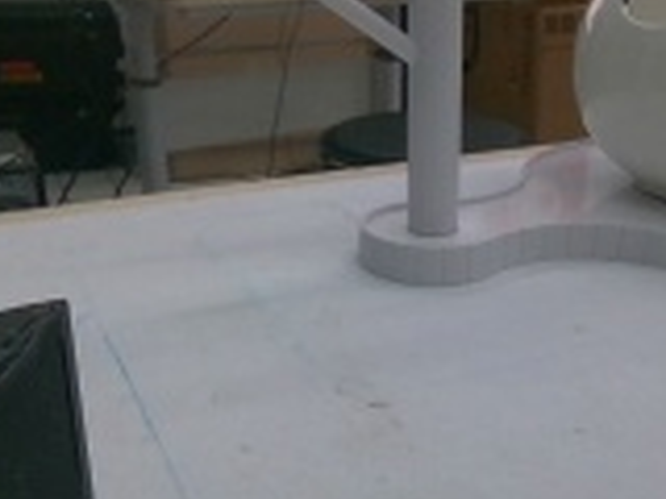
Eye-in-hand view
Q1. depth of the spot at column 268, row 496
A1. 221 mm

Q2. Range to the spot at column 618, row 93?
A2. 365 mm

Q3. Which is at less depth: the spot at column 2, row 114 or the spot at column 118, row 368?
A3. the spot at column 118, row 368

